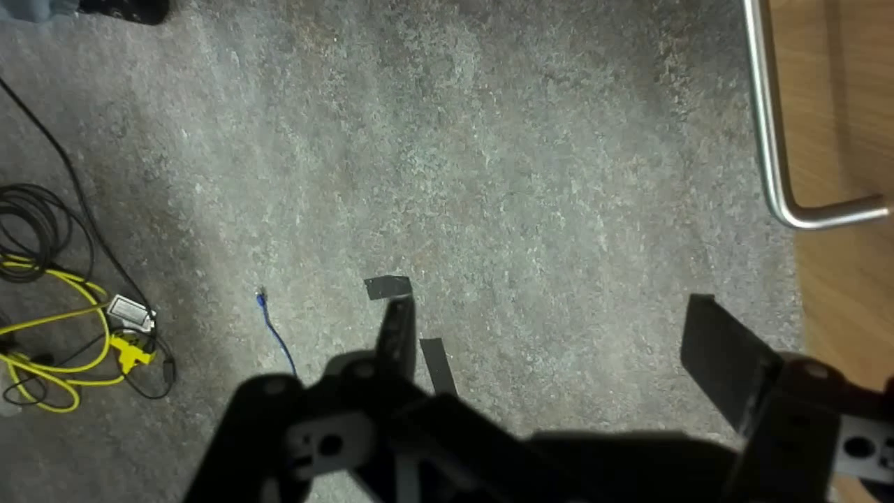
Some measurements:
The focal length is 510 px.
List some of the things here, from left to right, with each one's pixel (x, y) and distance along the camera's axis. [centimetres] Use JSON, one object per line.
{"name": "black cable", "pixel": [52, 223], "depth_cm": 118.0}
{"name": "yellow connector", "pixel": [131, 348], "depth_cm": 127.3}
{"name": "silver metal adapter", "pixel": [133, 315], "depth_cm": 123.8}
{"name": "black cable", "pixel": [170, 374], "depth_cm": 128.9}
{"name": "black tape strip", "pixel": [383, 286], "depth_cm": 108.4}
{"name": "black tape strip", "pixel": [433, 349], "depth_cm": 111.3}
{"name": "metal door handle", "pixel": [780, 199], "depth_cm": 16.5}
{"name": "wooden door", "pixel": [835, 58], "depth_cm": 17.3}

